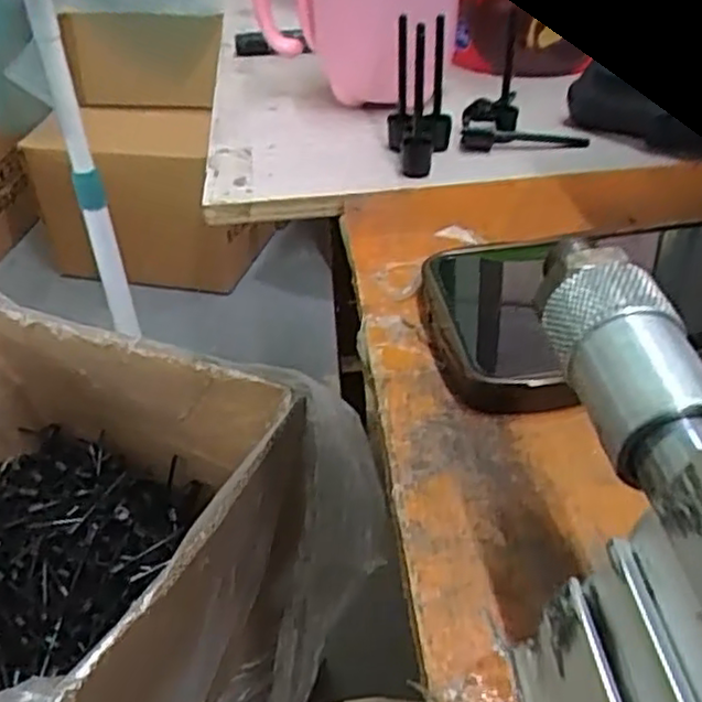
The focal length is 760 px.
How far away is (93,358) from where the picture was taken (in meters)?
0.76

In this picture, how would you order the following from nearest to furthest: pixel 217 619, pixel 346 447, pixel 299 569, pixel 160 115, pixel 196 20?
pixel 217 619, pixel 299 569, pixel 346 447, pixel 196 20, pixel 160 115

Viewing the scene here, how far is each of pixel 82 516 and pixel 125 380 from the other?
0.560 feet

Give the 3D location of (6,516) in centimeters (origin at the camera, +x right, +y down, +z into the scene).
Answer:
(-38.8, 18.6, 85.6)

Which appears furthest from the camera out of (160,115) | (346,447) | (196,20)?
(160,115)

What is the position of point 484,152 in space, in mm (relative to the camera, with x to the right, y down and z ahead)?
(67, -99, 383)

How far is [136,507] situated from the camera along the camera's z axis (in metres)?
0.81

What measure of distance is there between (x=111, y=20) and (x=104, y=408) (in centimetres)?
79.4

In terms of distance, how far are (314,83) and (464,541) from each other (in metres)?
0.33

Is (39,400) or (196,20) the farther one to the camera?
(196,20)

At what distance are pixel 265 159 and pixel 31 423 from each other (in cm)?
64.8

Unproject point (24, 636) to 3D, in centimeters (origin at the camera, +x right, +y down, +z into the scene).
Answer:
(-33.6, 29.4, 78.3)

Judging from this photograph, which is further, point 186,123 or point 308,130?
point 186,123

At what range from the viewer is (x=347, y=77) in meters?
0.43

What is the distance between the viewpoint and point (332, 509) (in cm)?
63.8

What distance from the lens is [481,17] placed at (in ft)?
1.51

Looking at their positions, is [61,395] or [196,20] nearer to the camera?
[61,395]

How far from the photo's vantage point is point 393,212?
0.33 meters

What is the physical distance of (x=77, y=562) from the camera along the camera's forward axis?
0.80 m

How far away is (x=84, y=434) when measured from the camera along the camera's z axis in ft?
2.95

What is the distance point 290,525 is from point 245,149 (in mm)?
375

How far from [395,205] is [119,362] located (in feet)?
1.57

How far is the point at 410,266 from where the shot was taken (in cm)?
29.7
